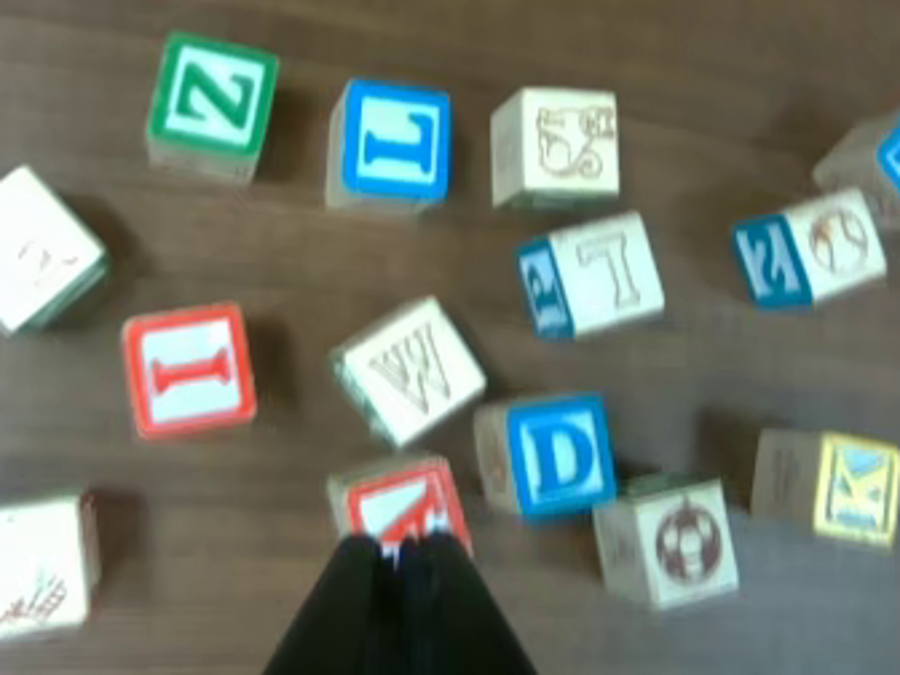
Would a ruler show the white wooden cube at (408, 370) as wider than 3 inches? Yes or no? No
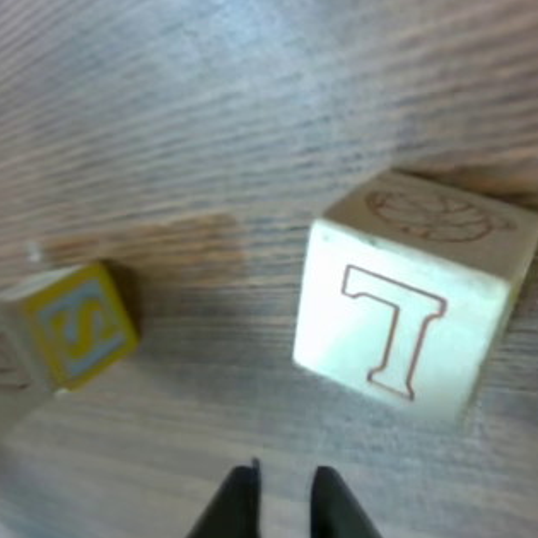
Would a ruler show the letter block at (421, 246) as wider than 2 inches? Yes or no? No
